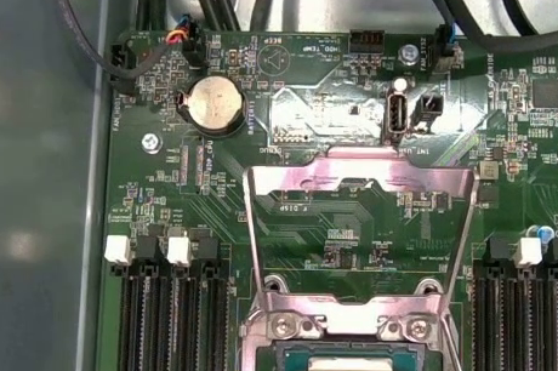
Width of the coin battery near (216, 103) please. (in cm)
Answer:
2.2 cm
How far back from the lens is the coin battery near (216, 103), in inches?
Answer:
6.8 in
